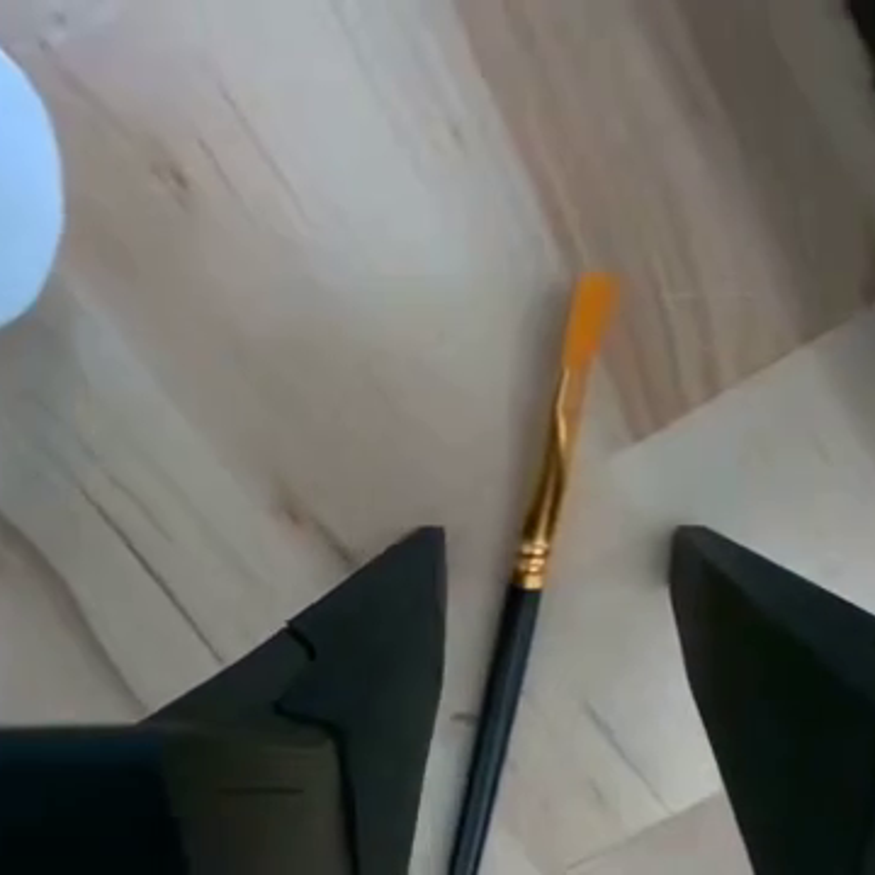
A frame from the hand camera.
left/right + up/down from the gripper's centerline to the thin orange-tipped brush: Right by 0 millimeters and up by 34 millimeters
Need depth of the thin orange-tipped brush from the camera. About 100 millimeters
